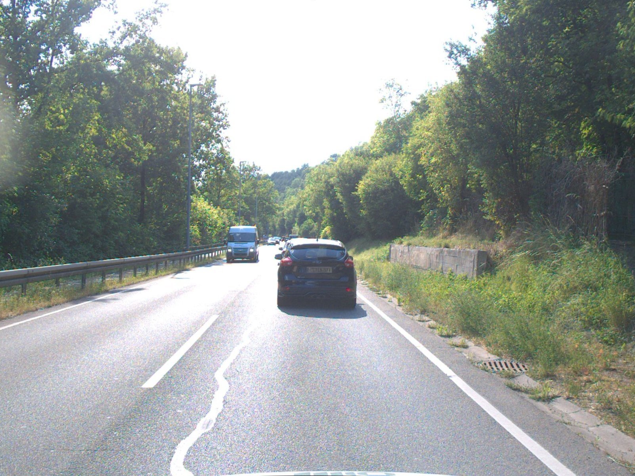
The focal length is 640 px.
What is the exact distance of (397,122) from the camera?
52.3 meters

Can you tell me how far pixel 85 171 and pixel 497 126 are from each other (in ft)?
63.2

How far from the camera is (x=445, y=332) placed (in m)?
10.7

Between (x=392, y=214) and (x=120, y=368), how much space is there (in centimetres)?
4090

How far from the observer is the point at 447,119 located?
2038 centimetres

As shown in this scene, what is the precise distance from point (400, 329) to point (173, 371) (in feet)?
15.4

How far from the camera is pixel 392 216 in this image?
44636mm

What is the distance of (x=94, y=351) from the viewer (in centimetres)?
837

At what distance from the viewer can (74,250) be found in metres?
26.8

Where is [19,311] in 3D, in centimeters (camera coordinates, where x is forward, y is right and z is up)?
(1242, -580, -137)

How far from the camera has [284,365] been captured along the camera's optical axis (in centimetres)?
762

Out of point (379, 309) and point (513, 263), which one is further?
point (513, 263)

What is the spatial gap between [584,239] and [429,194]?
69.5ft

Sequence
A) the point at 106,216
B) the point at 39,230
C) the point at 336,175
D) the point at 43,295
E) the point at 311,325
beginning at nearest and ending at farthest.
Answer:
1. the point at 311,325
2. the point at 43,295
3. the point at 39,230
4. the point at 106,216
5. the point at 336,175

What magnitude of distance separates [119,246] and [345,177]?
23.3 metres

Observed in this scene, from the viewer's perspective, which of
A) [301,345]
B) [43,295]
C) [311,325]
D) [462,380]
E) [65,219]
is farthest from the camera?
[65,219]

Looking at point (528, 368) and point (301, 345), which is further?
point (301, 345)

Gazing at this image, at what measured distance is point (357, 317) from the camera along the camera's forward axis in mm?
12357

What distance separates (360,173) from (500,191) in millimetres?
35150

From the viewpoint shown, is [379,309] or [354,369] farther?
[379,309]

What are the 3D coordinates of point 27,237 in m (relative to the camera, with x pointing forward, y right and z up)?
(21.95, -9.98, 0.02)

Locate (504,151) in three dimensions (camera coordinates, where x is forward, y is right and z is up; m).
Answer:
(19.92, 5.78, 2.56)

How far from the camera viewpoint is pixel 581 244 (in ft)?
38.4
